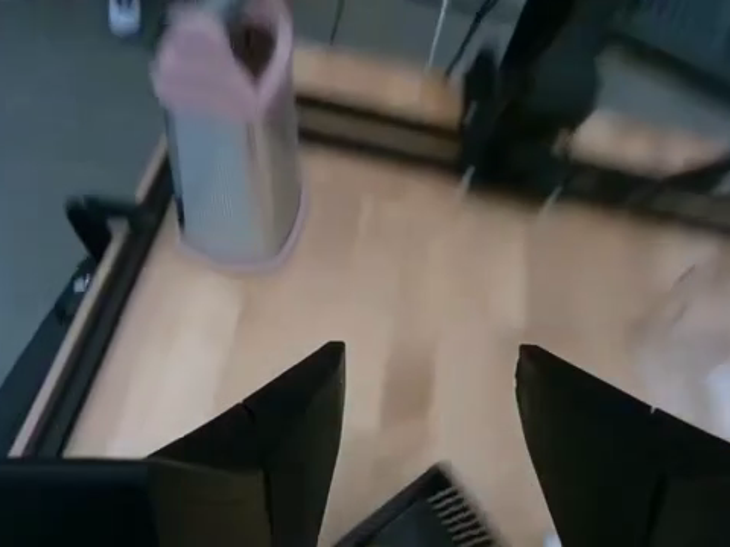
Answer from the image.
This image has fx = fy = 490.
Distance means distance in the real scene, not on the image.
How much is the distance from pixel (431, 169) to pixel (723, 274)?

0.389 m

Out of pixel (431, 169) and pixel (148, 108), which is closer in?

pixel (431, 169)

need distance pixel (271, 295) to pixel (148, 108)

1.590 m

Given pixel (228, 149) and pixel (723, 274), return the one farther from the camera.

pixel (723, 274)

